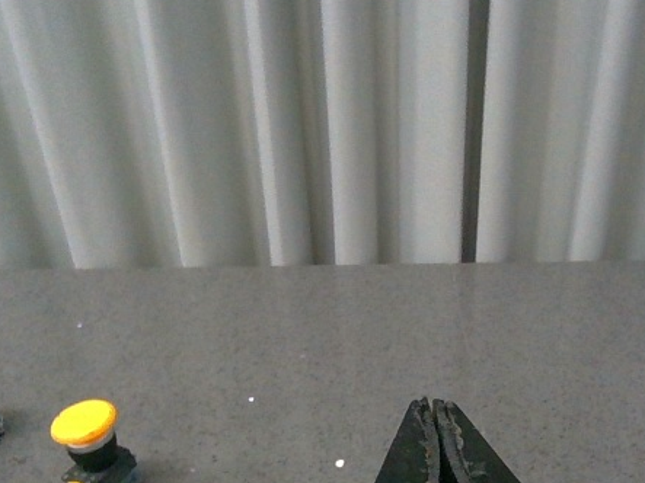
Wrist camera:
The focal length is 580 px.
The distance between the lens and pixel (224, 72) is 69.4 centimetres.
The additional distance from the camera to pixel (294, 258), beyond pixel (447, 313), is 15.2 centimetres.
The Euclidean distance from pixel (178, 211) to pixel (294, 258) measures 15.2 centimetres.
Measured from the camera, pixel (178, 211) is 72.3 centimetres away.
The camera depth at pixel (184, 243) is 74.1 centimetres.
The camera depth at pixel (128, 194) is 75.6 centimetres.
A string stretched from pixel (184, 243) to pixel (447, 313) would measure 34.4 centimetres.
Relative to the camera, pixel (79, 162) sits at a depth of 71.4 centimetres.
